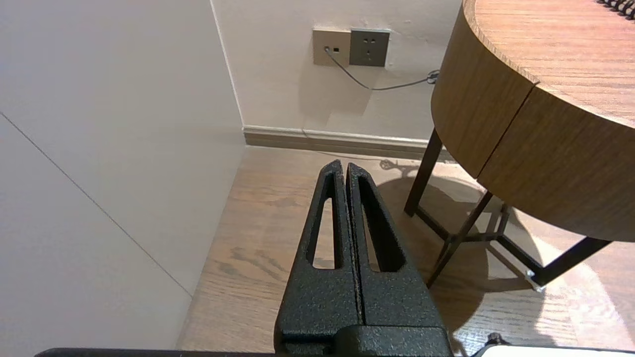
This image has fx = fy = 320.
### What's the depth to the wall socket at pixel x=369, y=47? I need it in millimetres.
I'd estimate 762 millimetres.

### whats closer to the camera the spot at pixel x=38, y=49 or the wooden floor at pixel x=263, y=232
The spot at pixel x=38, y=49 is closer.

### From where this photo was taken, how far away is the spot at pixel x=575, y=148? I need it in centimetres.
That's 31.7 centimetres.

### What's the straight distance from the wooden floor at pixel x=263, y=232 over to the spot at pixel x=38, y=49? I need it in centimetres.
I get 60.5 centimetres.

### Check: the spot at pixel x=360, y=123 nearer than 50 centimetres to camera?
No.

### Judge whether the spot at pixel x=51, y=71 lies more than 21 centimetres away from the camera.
Yes.

